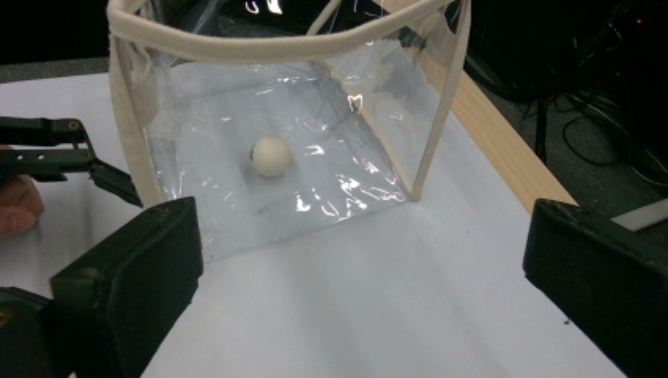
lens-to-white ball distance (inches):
14
